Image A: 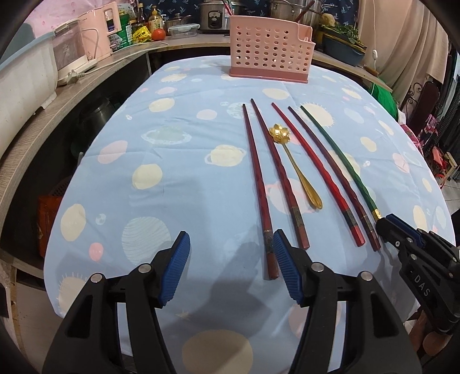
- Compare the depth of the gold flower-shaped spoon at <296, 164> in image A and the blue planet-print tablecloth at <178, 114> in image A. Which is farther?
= blue planet-print tablecloth
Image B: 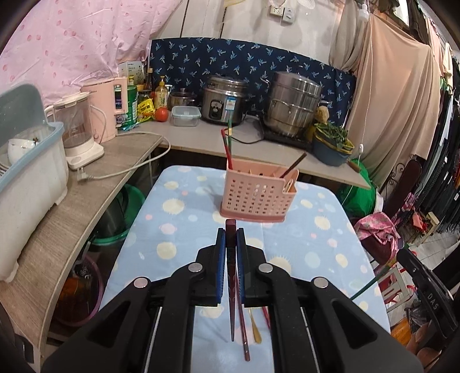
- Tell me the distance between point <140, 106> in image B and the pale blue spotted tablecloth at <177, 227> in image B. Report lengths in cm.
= 80.2
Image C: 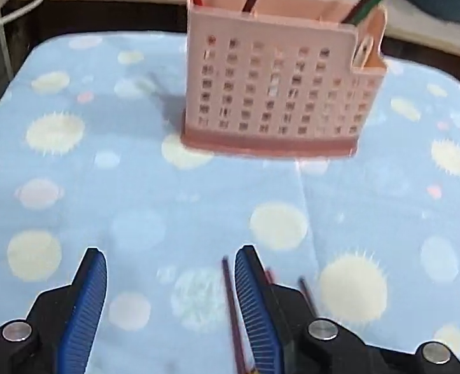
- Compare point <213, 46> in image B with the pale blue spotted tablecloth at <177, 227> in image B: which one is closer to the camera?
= pale blue spotted tablecloth at <177, 227> in image B
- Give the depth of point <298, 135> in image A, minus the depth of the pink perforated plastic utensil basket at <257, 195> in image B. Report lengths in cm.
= -21.7
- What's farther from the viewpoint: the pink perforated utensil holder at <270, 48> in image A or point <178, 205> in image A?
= pink perforated utensil holder at <270, 48> in image A
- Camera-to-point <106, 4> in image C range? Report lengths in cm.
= 55.9
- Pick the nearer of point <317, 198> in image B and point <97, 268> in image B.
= point <97, 268> in image B
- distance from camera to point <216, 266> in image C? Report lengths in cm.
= 30.2
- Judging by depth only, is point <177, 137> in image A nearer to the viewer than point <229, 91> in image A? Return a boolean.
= true
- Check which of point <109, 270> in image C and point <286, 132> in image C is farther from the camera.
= point <286, 132> in image C
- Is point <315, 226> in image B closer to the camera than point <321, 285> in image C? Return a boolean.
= false
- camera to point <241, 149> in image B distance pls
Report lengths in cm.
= 74.6
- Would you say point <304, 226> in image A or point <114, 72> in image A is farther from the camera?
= point <114, 72> in image A
